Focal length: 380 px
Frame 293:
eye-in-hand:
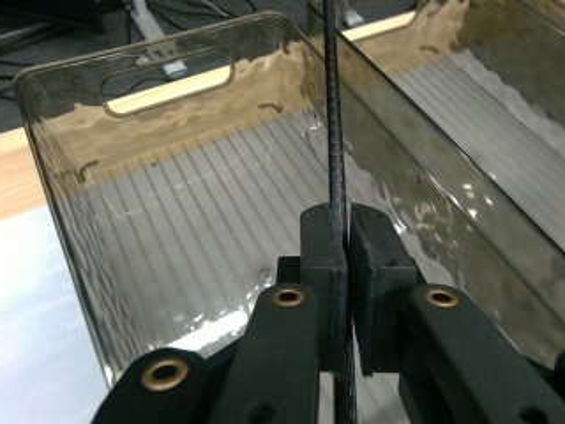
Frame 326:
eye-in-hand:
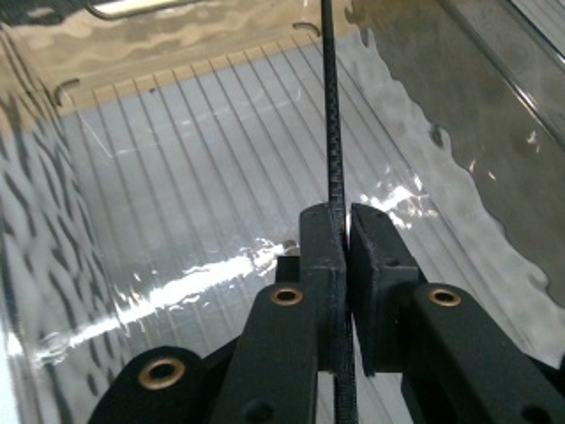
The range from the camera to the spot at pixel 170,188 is 18.2 centimeters.
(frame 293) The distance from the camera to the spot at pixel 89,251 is 17.8 centimeters.
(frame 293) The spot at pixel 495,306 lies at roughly 17.1 centimeters from the camera.
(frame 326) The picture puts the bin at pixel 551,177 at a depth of 11.9 centimeters.
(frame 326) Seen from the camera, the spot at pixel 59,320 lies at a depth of 10.3 centimeters.
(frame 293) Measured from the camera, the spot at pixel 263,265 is 23.0 centimeters away.
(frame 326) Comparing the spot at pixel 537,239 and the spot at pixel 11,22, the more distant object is the spot at pixel 11,22.
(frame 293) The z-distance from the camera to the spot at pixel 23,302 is 21.8 centimeters.
